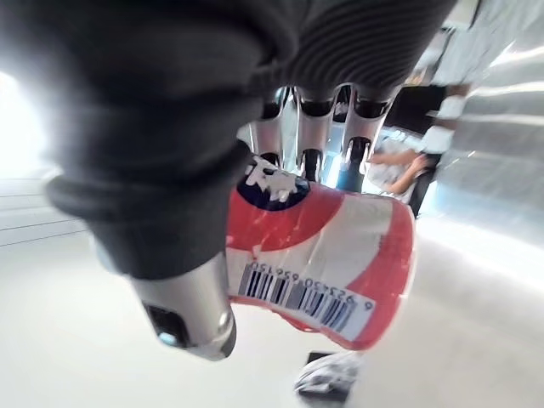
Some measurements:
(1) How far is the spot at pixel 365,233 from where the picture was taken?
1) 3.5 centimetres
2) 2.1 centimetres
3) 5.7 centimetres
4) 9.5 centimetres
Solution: 4)
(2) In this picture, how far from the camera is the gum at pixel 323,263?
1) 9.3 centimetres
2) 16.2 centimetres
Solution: 1)
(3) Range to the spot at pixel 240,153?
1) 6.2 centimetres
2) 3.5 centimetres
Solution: 1)
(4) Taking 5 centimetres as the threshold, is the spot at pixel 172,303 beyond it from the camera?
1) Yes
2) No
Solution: 1)
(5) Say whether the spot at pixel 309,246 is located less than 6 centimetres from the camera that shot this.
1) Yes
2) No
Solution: 2)
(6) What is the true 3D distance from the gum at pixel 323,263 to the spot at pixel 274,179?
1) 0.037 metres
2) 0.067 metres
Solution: 1)
